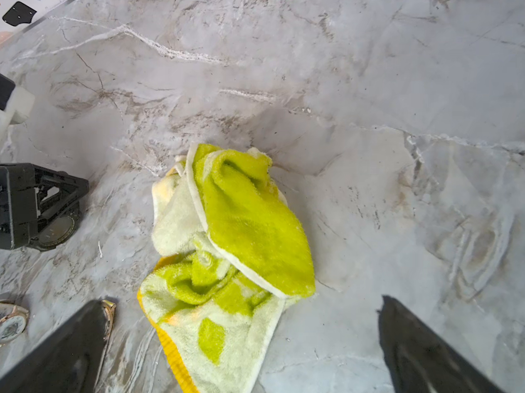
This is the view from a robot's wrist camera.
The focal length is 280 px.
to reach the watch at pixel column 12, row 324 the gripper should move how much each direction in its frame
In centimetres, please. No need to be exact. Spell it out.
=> left: twenty-six centimetres; down: twenty-one centimetres; forward: fourteen centimetres
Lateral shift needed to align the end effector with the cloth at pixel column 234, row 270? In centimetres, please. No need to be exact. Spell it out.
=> left: one centimetre
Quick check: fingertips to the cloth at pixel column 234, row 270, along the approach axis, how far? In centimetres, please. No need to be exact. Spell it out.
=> eleven centimetres
